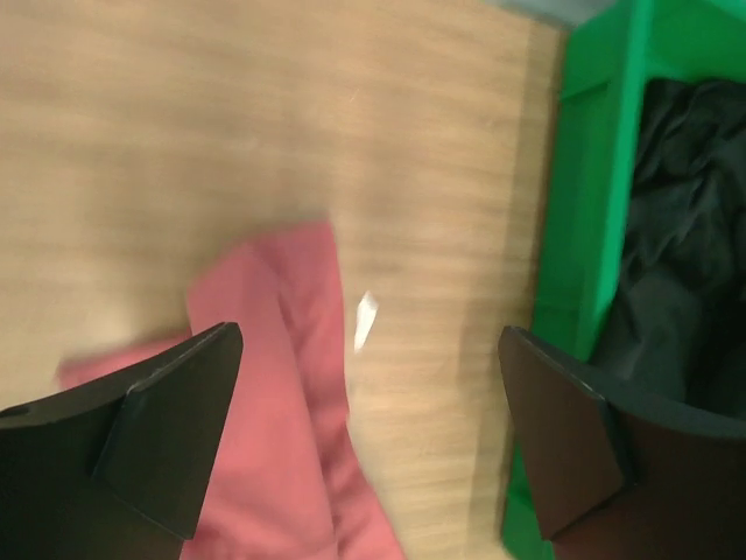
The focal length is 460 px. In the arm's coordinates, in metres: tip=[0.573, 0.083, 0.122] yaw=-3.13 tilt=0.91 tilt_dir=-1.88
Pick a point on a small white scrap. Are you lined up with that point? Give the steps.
Small white scrap: at (365, 319)
Spot straight below the gripper: (300, 309)
Error right in the image ≈ 0.037 m
Error up in the image ≈ -0.006 m
Image right, in the arm's axes = (cos(yaw), sin(yaw)) = (cos(-3.13), sin(-3.13)) = (-1.000, -0.012)
Image up, in the arm's axes = (-sin(yaw), cos(yaw)) = (0.012, -1.000)
Move = error right × image right + error up × image up = 0.037 × (-1.000, -0.012) + (-0.006) × (0.012, -1.000) = (-0.037, 0.006) m
New position = tip + move = (0.573, 0.083) + (-0.037, 0.006) = (0.536, 0.089) m
Length of the move = √((-0.037)² + 0.006²) = 0.037 m
Lined up (within 0.02 m)? 0.037 ≥ 0.02, so no
